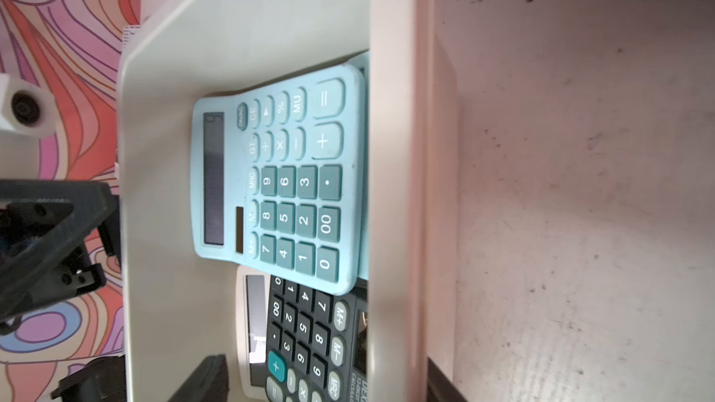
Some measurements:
EE-frame delta to the light blue calculator at (x=278, y=144): Left 2.7 centimeters / up 4.7 centimeters / forward 10.3 centimeters.
Image vertical correction to aim the gripper at the black calculator at (x=316, y=385): Down.
the black calculator at (x=316, y=385) offset from the gripper tips along pointing direction: 5.3 centimeters.
